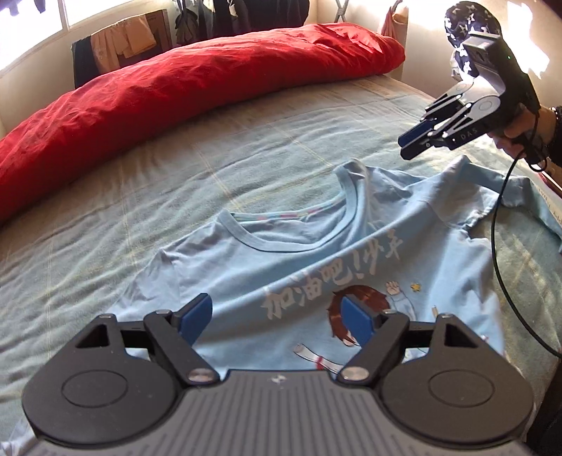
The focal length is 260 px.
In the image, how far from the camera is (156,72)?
0.521 meters

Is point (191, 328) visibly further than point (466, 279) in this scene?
No

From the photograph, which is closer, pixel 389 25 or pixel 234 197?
pixel 234 197

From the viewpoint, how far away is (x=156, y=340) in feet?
0.247

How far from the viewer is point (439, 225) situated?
292 mm

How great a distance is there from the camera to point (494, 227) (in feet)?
0.932

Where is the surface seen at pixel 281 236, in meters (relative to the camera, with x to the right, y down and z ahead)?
(0.003, 0.000, 0.304)

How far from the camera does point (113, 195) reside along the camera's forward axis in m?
0.403

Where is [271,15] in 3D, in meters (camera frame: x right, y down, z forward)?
(-0.046, -1.461, 1.265)

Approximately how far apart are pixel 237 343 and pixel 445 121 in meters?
0.363

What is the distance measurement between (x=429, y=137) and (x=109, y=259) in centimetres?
43.6

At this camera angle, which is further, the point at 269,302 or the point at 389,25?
the point at 389,25

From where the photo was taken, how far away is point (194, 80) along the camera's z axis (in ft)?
1.623

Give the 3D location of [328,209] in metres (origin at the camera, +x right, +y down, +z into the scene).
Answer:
(0.063, -0.035, 0.328)

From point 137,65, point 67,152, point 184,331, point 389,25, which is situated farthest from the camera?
point 389,25

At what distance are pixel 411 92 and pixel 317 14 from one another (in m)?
2.257

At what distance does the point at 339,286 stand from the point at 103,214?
0.389 m

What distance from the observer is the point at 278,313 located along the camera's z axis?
236mm

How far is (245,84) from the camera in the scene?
1.790ft

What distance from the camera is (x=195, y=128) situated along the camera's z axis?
519 millimetres

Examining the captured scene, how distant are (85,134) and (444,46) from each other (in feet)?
6.399

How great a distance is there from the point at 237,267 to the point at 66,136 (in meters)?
0.496

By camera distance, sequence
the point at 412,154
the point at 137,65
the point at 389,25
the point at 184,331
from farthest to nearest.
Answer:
1. the point at 389,25
2. the point at 137,65
3. the point at 412,154
4. the point at 184,331
